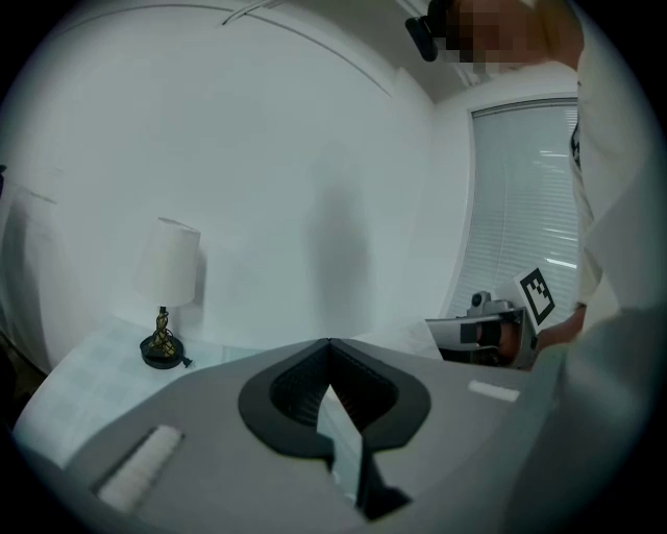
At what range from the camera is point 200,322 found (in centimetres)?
41.8

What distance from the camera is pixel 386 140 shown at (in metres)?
0.642

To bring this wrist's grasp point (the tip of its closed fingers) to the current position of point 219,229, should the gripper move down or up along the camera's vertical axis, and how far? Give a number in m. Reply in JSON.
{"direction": "up", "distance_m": 0.163}

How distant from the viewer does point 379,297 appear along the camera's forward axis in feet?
2.682

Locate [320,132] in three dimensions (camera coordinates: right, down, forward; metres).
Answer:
(-0.045, -0.502, 0.488)

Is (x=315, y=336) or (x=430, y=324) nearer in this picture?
(x=430, y=324)

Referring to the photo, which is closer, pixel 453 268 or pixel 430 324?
pixel 430 324

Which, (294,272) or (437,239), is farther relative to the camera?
(437,239)

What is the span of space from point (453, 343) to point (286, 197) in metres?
0.549

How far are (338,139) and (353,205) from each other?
0.282 m

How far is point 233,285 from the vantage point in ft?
1.513

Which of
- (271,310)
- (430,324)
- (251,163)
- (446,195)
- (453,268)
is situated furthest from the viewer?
(446,195)

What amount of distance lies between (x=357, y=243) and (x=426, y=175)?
0.697 meters

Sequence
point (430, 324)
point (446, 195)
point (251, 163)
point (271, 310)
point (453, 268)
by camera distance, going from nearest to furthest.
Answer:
point (430, 324), point (251, 163), point (271, 310), point (453, 268), point (446, 195)

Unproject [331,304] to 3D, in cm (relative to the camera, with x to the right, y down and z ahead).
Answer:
(-0.3, 16.4, 66.8)

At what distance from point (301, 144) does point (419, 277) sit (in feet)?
2.603

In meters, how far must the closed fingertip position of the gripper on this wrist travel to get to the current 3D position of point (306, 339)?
0.601

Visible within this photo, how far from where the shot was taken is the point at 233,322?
0.478 metres

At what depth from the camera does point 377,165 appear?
645 mm

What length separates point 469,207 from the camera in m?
0.603

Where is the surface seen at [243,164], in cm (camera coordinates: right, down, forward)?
(-27.5, -31.6, 39.8)

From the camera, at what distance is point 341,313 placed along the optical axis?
0.705 m

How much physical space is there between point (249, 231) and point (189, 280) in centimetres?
22.9

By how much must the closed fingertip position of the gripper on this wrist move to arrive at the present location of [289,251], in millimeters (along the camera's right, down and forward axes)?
(-158, -103, 424)

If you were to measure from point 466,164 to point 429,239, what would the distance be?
1.630 ft

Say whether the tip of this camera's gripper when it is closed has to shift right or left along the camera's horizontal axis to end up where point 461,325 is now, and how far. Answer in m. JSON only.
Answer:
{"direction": "right", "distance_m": 0.113}

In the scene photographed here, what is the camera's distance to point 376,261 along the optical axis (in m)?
0.752
